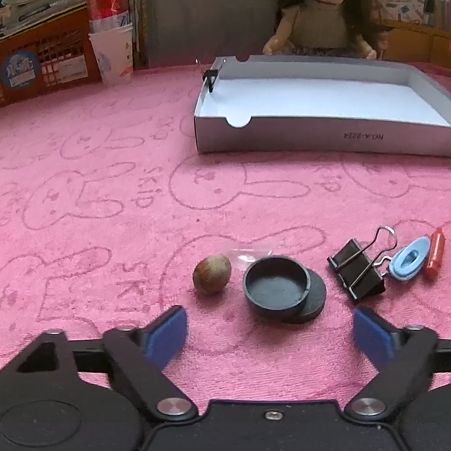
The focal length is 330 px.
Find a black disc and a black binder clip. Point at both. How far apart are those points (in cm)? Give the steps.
Black disc: at (315, 302), depth ~ 17.0 cm
Black binder clip: at (357, 272), depth ~ 18.2 cm
Gap across the image ~ 2.9 cm
Depth gap = 18.2 - 17.0 = 1.2 cm
Total distance = sqrt(gap across the image**2 + depth gap**2) = sqrt(2.9**2 + 1.2**2) = 3.1 cm
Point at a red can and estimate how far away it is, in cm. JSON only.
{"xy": [108, 4], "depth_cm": 37.2}
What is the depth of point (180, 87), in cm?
42.7
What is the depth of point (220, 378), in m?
0.145
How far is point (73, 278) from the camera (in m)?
0.182
